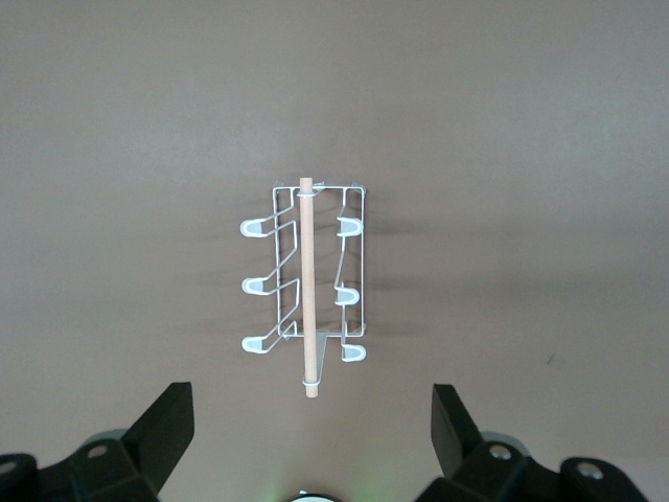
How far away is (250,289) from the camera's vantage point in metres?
0.470

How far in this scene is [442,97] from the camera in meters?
0.567

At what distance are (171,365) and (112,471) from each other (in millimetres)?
617

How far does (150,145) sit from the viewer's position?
59.5cm

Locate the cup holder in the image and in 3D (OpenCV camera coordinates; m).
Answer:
[349, 297], at (0.013, 0.048, 0.460)

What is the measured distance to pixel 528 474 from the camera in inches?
3.97

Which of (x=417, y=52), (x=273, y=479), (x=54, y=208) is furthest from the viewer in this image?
(x=273, y=479)

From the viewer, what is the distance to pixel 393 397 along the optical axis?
65.5 cm

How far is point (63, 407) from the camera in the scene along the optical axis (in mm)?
681

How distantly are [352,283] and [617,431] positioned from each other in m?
0.495

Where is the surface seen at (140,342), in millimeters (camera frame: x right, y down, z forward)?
(-320, 141, 654)

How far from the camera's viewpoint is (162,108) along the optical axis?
22.99 inches

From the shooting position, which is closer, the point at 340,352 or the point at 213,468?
the point at 340,352

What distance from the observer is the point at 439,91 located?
56.5cm

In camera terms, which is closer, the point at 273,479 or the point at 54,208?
the point at 54,208

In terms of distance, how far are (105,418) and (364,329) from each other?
46.8 cm

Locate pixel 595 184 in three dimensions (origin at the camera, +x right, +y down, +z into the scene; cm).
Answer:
(37.3, -10.3, 58.1)

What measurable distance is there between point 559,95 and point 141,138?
602 mm
